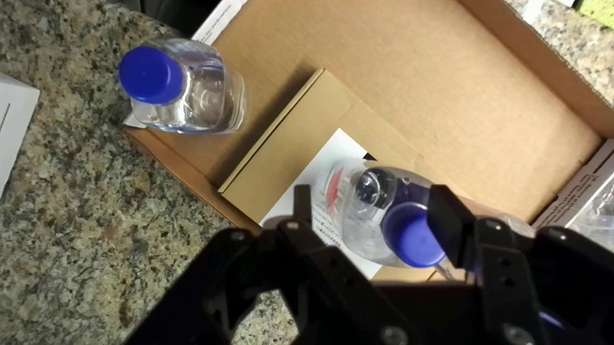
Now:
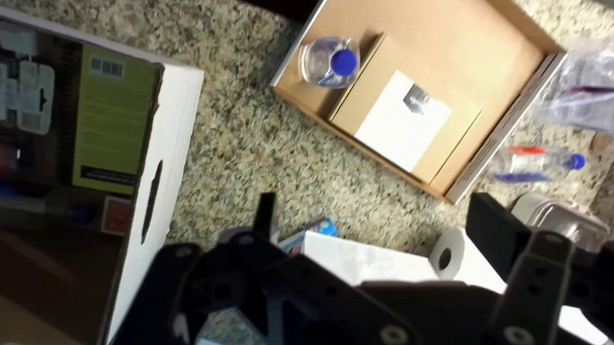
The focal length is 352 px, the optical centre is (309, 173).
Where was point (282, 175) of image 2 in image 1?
[144, 269]
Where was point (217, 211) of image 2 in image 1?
[32, 309]
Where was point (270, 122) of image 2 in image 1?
[134, 182]
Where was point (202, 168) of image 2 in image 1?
[17, 237]
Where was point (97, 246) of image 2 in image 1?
out of view
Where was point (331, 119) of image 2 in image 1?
[222, 191]
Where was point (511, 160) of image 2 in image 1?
hidden
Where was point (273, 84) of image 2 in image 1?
[129, 122]
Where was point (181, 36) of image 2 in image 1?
[13, 36]
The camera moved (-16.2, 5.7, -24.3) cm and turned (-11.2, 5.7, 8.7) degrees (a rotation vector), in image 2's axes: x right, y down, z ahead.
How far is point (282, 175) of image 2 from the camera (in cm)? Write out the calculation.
In image 1: (144, 269)
Lens distortion: small
Corrected for the turn = (144, 269) rotated by (11.2, -5.7, -8.7) degrees = (119, 228)
Disparity in x = 119 - 282 = -163 px
Pixels from centre = 119 - 309 = -190 px
Depth = (focal length × move right - pixels from centre × move ahead) / disparity = (352 × (-16.2) - (-190) × (-24.3)) / (-163) = (-5702.4 - 4617) / (-163) = -10319.4 / (-163) = 63.3 cm
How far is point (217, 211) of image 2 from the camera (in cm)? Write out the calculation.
In image 1: (32, 309)
Lens distortion: small
Corrected for the turn = (32, 309) rotated by (11.2, -5.7, -8.7) degrees = (12, 285)
Disparity in x = 12 - 217 = -205 px
Pixels from centre = 12 - 309 = -297 px
Depth = (focal length × move right - pixels from centre × move ahead) / disparity = (352 × (-16.2) - (-297) × (-24.3)) / (-205) = (-5702.4 - 7217.1) / (-205) = -12919.5 / (-205) = 63.0 cm
